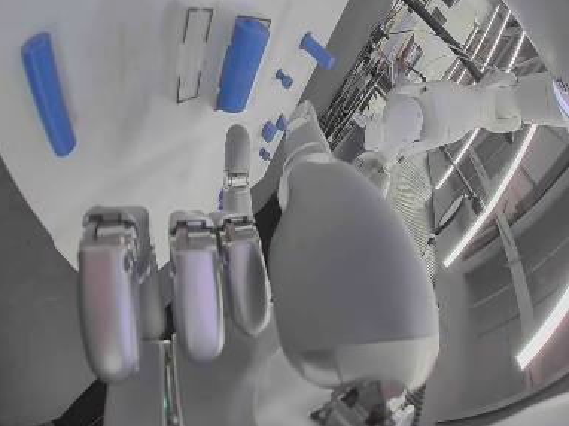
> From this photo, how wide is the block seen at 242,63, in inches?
0.9 in
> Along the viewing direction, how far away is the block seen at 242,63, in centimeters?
13.3 cm
